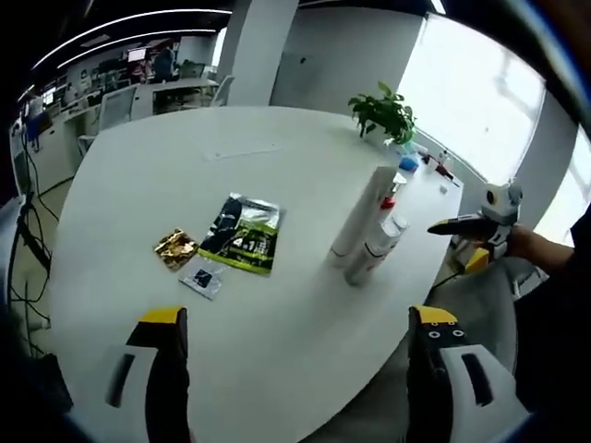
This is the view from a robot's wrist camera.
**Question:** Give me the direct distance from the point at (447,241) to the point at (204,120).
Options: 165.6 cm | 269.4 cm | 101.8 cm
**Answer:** 101.8 cm

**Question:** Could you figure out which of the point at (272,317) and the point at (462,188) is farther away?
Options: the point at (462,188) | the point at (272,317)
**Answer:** the point at (462,188)

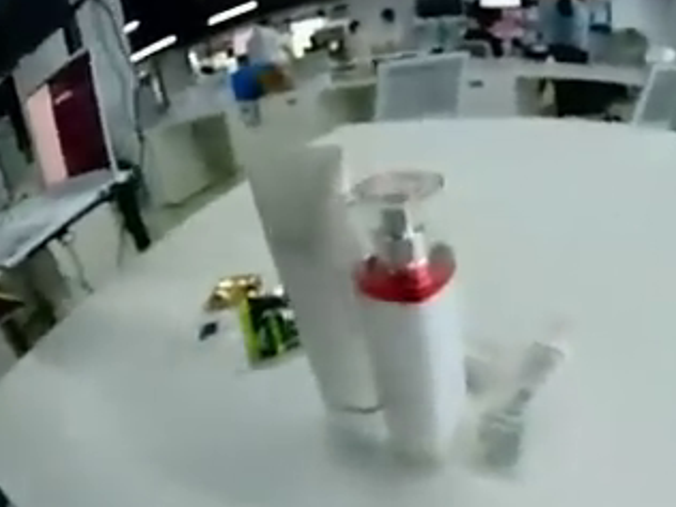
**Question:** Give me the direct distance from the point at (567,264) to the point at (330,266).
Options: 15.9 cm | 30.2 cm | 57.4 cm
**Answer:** 30.2 cm

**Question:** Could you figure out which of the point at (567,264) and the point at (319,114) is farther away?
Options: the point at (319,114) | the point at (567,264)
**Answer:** the point at (319,114)

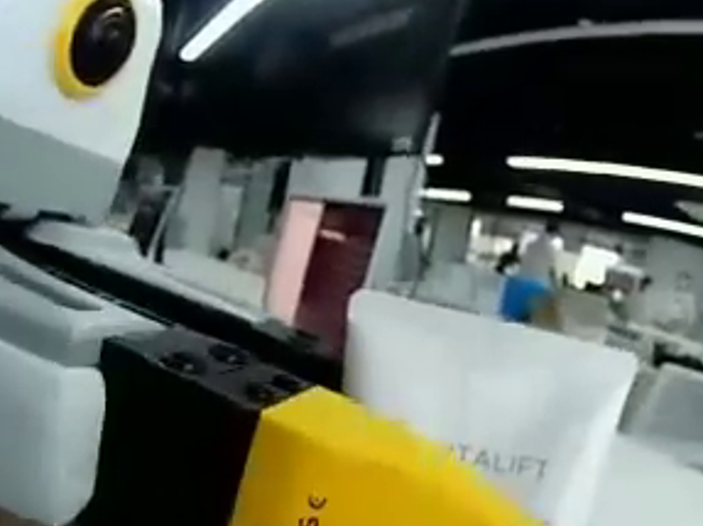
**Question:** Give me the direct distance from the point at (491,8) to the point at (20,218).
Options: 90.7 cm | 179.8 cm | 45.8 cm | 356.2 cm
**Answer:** 356.2 cm

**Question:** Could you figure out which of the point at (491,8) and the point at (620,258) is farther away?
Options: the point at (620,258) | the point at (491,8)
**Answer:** the point at (620,258)

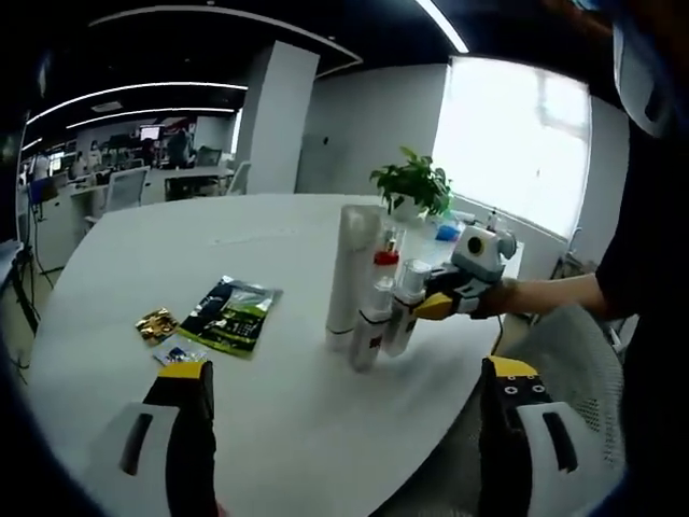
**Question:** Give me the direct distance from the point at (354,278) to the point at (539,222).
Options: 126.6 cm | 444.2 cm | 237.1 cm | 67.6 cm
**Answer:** 237.1 cm

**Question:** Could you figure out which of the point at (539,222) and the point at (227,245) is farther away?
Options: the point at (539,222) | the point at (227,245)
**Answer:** the point at (539,222)

